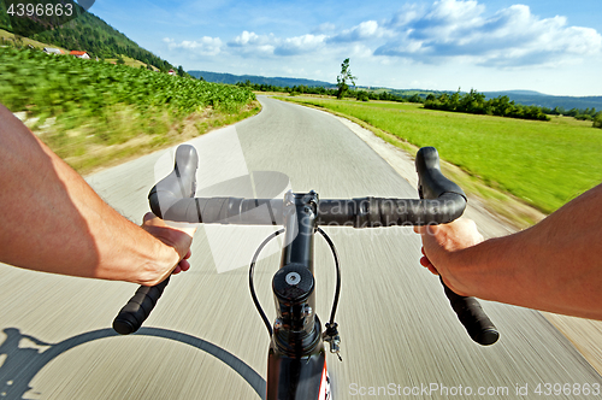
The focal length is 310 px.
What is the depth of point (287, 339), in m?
0.321
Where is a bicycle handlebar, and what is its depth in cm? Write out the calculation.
Pixel: (330, 213)
Endpoints: (153, 210), (456, 217)
Span in pixels = √((456 - 153)² + (217 - 210)²) = 303 px
Physical span ≈ 40.0 cm
Distance from the camera = focal length · physical span / span in pixels = 310 · 40.0 / 303 = 40.9 cm
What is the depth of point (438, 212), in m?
0.409
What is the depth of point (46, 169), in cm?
28.4
